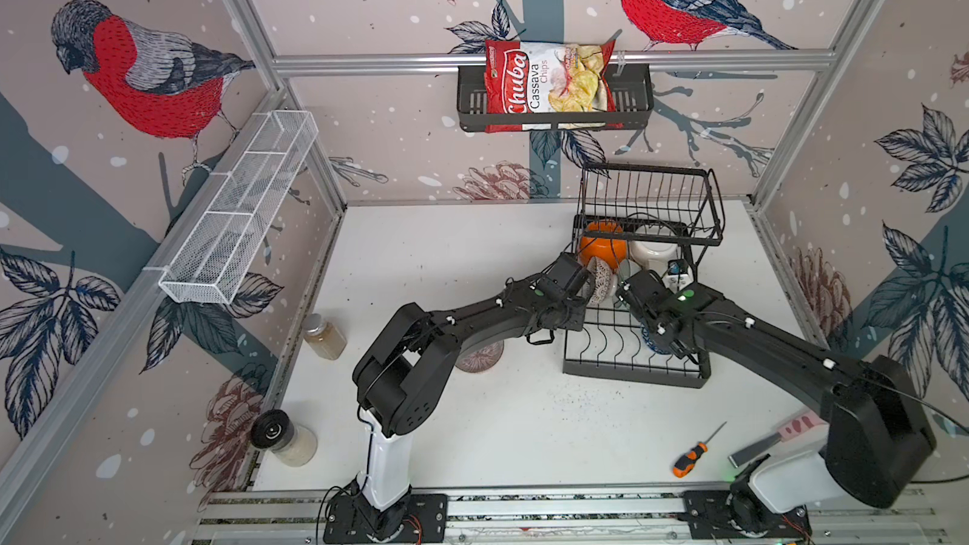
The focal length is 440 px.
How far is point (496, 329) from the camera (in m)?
0.592
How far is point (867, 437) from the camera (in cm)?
41.9
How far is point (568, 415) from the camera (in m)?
0.864
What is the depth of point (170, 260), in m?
0.654
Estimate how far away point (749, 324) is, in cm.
55.0
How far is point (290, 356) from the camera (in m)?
0.998
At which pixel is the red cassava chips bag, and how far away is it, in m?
(519, 76), 0.882 m
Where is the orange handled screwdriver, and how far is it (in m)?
(686, 464), 0.790 m
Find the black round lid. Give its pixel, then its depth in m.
(272, 421), 0.742 m
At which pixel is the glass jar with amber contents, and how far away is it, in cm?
(322, 336), 88.2 cm
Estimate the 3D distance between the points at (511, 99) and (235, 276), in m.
0.577
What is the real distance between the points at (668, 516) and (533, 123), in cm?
76.4
